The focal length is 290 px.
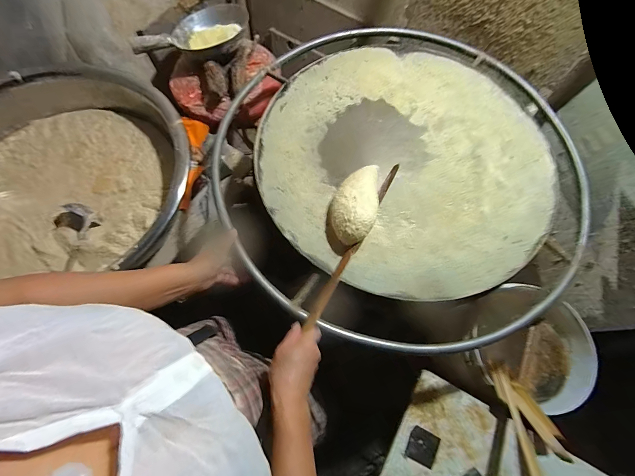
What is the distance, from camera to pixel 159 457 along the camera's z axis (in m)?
0.197

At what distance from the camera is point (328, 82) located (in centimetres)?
69.9

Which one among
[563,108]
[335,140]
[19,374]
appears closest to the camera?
[19,374]

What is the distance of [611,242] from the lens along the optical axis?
737mm

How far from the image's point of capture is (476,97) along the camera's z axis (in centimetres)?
69.1

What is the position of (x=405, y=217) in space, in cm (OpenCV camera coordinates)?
(17.4, -4.1, 57.4)

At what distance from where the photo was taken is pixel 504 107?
686mm

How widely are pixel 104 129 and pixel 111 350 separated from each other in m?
0.774

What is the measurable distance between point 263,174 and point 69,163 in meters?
0.530

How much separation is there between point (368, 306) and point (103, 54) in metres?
0.977

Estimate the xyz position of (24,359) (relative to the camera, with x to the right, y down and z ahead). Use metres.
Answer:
(-0.186, 0.077, 0.185)

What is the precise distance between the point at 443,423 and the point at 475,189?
19.64 inches

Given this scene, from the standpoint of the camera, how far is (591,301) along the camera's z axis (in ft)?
2.572

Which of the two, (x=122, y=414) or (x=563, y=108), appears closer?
(x=122, y=414)

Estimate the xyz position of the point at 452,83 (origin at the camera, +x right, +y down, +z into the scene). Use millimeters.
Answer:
(328, -375, 711)

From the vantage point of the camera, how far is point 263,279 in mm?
538

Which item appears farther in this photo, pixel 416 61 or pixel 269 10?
pixel 269 10

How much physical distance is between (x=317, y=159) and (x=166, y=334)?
0.456 meters

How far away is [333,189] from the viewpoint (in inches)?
23.18

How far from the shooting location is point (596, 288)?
2.527 ft

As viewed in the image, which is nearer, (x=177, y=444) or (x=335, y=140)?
(x=177, y=444)

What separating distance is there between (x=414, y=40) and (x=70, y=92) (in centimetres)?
91.1

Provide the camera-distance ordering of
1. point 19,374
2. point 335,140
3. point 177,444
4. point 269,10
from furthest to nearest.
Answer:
point 269,10, point 335,140, point 177,444, point 19,374
